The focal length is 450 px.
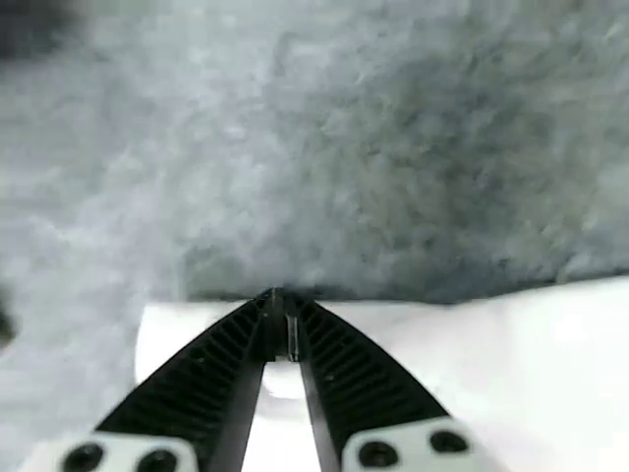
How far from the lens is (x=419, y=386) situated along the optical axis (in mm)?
90

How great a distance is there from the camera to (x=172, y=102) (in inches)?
3.84

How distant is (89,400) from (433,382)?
0.391 ft

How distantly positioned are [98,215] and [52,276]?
0.026m

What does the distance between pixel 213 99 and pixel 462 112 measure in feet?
0.181

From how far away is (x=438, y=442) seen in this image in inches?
2.99

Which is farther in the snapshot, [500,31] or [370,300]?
[370,300]

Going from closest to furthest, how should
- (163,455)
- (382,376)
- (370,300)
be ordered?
1. (163,455)
2. (382,376)
3. (370,300)

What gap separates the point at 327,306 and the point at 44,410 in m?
0.112

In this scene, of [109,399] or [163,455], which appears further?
[109,399]

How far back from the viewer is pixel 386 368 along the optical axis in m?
0.096

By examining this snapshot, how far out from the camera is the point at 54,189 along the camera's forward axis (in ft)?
0.360

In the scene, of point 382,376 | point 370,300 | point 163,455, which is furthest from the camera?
point 370,300

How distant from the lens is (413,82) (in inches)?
3.76

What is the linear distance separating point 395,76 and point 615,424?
0.156 m

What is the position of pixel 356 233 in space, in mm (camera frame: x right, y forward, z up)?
(14, 119, -1)

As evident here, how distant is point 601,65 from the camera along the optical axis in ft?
0.313

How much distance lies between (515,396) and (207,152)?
0.130 metres

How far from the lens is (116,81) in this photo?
9.5cm

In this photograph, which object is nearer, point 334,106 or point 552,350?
point 334,106

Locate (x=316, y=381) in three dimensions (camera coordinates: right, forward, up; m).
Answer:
(0.003, 0.093, -0.031)

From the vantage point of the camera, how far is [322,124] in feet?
0.329

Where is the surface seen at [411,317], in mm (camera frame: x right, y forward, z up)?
(33, 136, -26)
